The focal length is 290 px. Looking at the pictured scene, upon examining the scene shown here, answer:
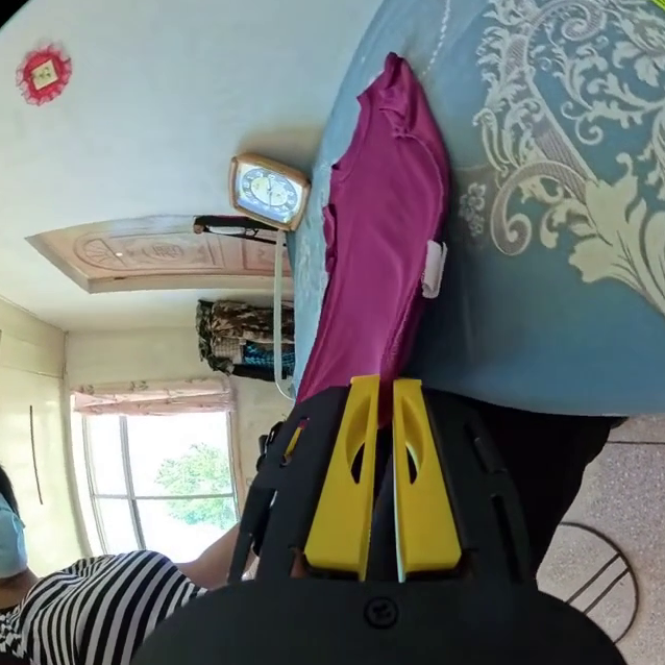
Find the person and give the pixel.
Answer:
[56,608]

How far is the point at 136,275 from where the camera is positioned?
8.108 feet

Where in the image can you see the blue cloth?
[630,223]

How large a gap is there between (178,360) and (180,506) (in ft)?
6.491

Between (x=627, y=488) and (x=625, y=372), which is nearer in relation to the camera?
(x=625, y=372)

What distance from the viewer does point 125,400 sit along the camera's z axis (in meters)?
3.272

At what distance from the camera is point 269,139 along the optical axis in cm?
115.7

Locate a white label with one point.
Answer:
(434, 266)

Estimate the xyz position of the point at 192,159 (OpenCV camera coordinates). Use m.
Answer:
(-0.687, -0.838, 1.225)

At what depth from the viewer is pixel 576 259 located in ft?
0.487

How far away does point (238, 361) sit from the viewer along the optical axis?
10.134ft

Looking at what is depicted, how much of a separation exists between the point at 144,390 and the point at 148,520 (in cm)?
186.3

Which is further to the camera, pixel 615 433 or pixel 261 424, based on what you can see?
pixel 261 424

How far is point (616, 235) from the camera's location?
0.118 m

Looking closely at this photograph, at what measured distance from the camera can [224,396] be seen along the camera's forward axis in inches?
137.45

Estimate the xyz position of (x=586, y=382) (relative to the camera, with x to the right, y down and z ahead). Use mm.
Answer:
(175, 27, 150)

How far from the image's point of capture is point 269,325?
286.4 cm

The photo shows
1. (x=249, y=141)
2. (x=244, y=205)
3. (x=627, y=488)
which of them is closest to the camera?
(x=627, y=488)

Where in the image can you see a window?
(159, 485)

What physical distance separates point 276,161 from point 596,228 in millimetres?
1430

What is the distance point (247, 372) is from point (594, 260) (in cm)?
339.1

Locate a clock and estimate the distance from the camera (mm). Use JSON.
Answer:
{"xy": [268, 190], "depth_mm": 1397}
